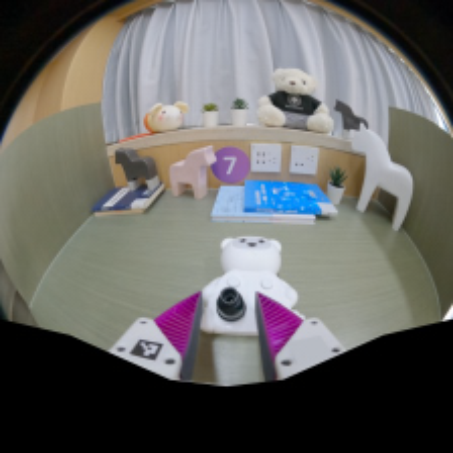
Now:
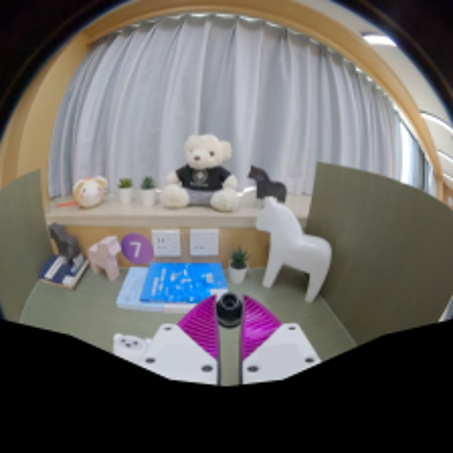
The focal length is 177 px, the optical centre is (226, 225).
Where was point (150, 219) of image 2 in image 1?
[250, 132]
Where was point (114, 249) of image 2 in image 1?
[210, 158]
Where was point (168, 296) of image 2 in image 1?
[276, 205]
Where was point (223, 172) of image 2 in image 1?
[314, 101]
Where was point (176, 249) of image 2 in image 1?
[276, 165]
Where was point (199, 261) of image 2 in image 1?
[296, 181]
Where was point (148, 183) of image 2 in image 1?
[240, 104]
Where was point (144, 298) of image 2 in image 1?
[249, 207]
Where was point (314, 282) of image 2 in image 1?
[402, 206]
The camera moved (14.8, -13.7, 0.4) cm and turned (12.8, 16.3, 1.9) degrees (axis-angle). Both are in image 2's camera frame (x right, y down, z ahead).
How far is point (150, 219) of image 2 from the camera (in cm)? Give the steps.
Same point in image 1: (250, 132)
Lens distortion: too large to triangulate
Estimated depth ≈ 48.6 cm
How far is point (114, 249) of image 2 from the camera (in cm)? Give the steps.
Same point in image 1: (210, 158)
Lens distortion: too large to triangulate
Estimated depth ≈ 42.4 cm
